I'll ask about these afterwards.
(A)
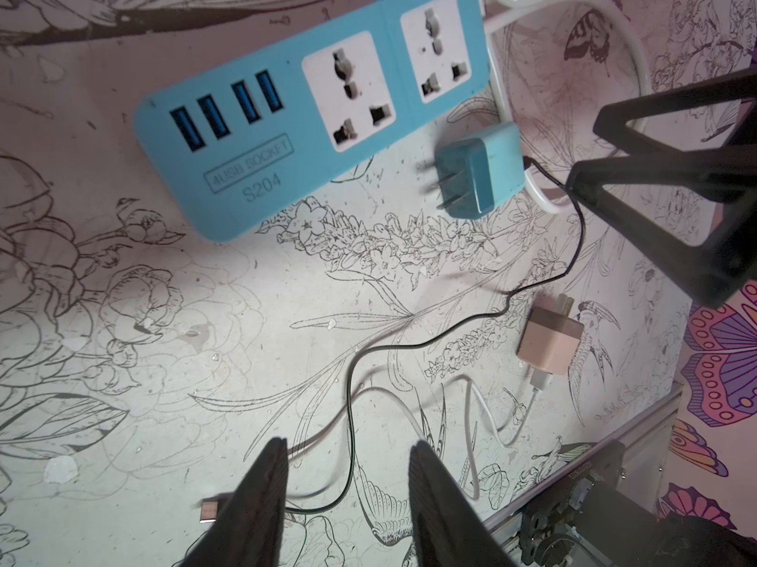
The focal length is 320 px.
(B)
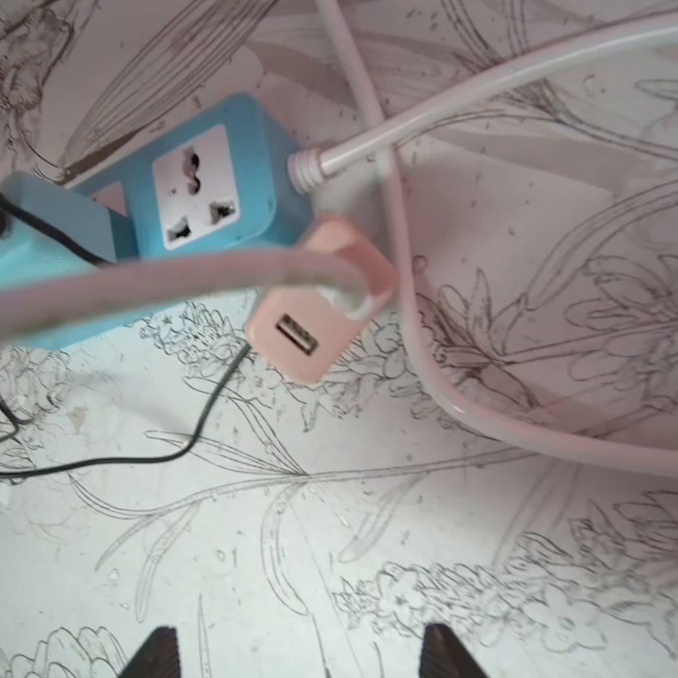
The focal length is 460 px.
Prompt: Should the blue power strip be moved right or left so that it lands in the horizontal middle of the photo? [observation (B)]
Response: right

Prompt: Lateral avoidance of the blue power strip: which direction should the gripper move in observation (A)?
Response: right

